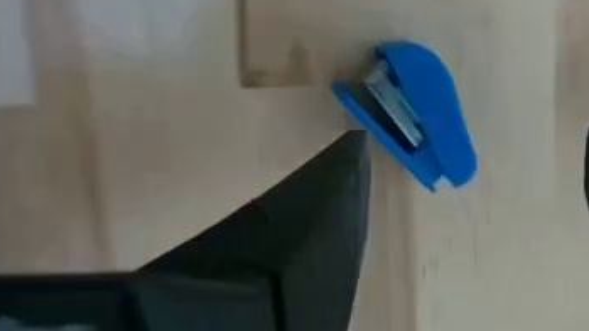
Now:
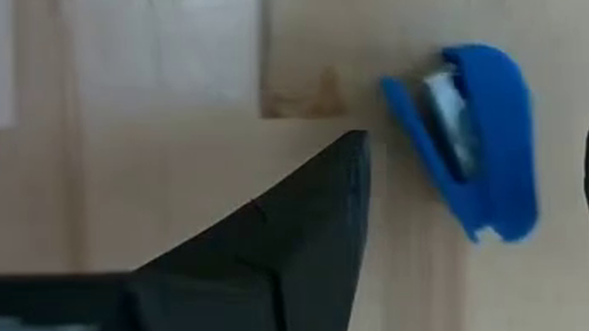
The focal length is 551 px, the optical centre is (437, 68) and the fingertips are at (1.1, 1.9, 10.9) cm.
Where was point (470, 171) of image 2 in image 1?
[417, 143]
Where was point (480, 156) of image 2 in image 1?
[423, 129]
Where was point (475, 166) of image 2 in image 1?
[420, 138]
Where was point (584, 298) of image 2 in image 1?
[516, 225]
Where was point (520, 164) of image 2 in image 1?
[456, 130]
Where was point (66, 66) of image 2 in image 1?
[74, 50]
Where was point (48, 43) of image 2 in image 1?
[56, 31]
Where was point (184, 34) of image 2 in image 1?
[172, 19]
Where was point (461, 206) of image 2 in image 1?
[415, 168]
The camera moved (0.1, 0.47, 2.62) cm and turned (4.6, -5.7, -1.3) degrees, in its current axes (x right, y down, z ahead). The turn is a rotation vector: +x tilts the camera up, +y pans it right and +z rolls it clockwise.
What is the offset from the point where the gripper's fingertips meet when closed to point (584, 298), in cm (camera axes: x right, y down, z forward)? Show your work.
In image 1: (516, 225)
Lens distortion: small, but the parallax is too slight for a reliable depth
Estimated depth ≈ 12.6 cm
Right of the camera = (x − centre x) × depth ÷ focal length = (584 − 437) × 12.6 ÷ 551 = 3.4 cm
Down from the camera = (y − centre y) × depth ÷ focal length = (298 − 68) × 12.6 ÷ 551 = 5.3 cm
Offset = (right, down, depth) − fingertips = (3.4, 5.3, 12.6) − (1.1, 1.9, 10.9) = (2.3, 3.4, 1.7) cm
Between the fingers? no
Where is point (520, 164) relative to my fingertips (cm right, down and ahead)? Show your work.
In image 1: (456, 130)
Lens distortion: too large to triangulate
Estimated depth ≈ 10.9 cm
Right of the camera = (x − centre x) × depth ÷ focal length = (520 − 437) × 10.9 ÷ 551 = 1.6 cm
Down from the camera = (y − centre y) × depth ÷ focal length = (164 − 68) × 10.9 ÷ 551 = 1.9 cm
Offset = (right, down, depth) − fingertips = (1.6, 1.9, 10.9) − (1.1, 1.9, 10.9) = (0.5, 0.0, 0.0) cm
Between the fingers? yes
